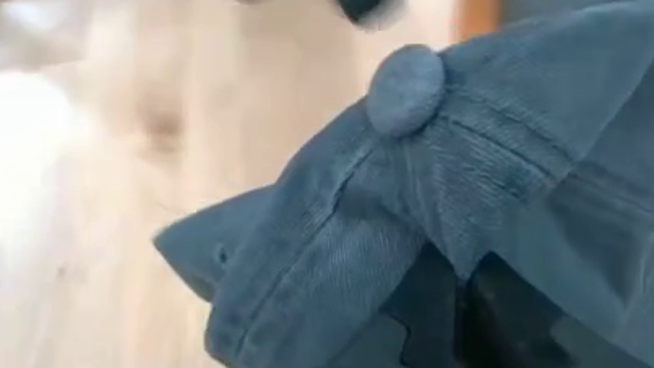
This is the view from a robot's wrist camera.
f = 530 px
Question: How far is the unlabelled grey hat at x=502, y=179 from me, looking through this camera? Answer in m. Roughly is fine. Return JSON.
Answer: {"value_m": 0.10}

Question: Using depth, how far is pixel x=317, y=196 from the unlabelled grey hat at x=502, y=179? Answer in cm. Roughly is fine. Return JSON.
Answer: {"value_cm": 4}

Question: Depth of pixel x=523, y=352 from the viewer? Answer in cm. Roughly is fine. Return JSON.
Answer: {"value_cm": 6}

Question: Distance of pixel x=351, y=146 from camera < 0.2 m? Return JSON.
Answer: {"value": true}

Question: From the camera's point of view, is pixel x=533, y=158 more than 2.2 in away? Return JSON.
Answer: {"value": true}

